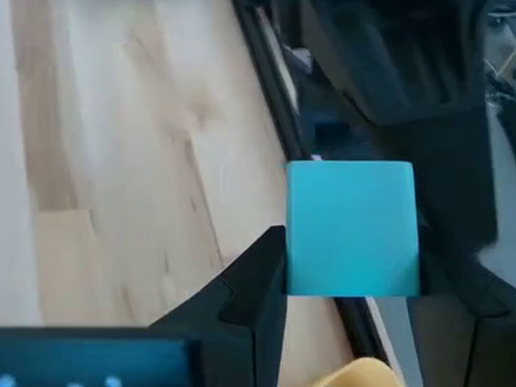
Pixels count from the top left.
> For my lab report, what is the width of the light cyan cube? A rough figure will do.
Approximately 1 inch.
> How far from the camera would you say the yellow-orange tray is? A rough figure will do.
Approximately 12 inches.
